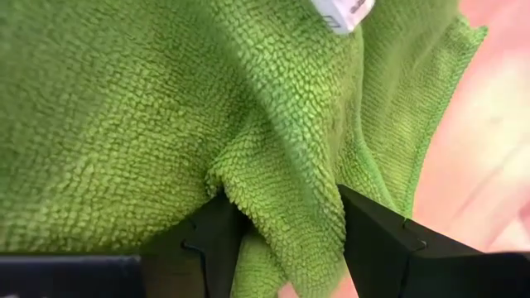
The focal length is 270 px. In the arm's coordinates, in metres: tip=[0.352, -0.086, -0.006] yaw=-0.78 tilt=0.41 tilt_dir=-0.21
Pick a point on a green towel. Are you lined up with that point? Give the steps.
Green towel: at (277, 178)
Going straight down, the gripper lands at: (291, 198)
Error right in the picture ≈ -0.012 m
Error up in the picture ≈ 0.012 m
Picture right, in the arm's axes = (cos(yaw), sin(yaw)) = (cos(-0.78), sin(-0.78)) = (0.711, -0.703)
Picture up, in the arm's axes = (-sin(yaw), cos(yaw)) = (0.703, 0.711)
Move = error right × picture right + error up × picture up = -0.012 × (0.711, -0.703) + 0.012 × (0.703, 0.711) = (0.000, 0.017) m
Target = tip + move = (0.352, -0.086) + (0.000, 0.017) = (0.352, -0.069) m
Length of the move = √(0.000² + 0.017²) = 0.017 m
Lined up (within 0.02 m)? 0.017 < 0.02, so yes
